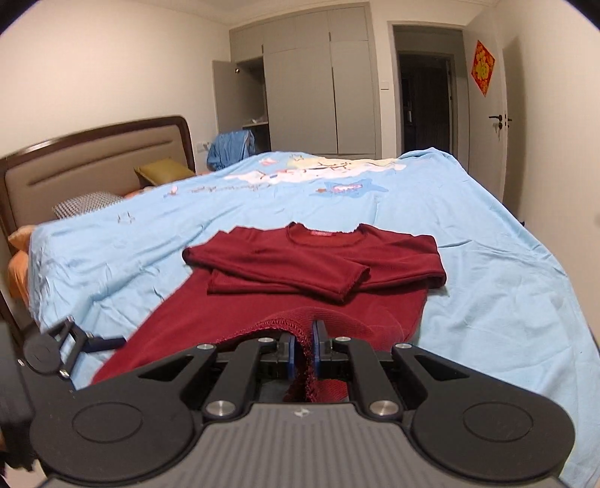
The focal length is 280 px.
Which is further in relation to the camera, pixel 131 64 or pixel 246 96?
pixel 246 96

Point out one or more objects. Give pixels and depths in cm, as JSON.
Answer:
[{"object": "bed", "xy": [488, 240], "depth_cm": 50.8}, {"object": "brown headboard", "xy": [94, 158], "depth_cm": 143.1}]

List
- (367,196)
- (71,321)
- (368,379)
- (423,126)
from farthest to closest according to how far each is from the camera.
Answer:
(423,126)
(367,196)
(71,321)
(368,379)

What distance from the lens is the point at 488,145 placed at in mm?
1943

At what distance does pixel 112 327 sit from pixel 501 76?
265.4cm

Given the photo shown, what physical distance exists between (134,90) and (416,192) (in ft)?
8.110

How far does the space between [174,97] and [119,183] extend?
1.240 metres

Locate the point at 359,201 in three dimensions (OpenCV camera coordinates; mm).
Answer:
(172, -183, 834)

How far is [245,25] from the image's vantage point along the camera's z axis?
2531mm

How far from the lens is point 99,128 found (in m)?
1.429

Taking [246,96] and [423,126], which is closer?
[246,96]

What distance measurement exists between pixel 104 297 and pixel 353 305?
0.466m

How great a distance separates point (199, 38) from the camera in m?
2.270

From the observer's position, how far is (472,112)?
2166 mm

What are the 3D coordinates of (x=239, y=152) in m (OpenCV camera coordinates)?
(-0.686, -1.162, 2.792)

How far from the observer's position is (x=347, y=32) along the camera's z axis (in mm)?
2254

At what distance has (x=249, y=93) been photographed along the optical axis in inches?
128.52

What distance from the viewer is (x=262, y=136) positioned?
3.298m
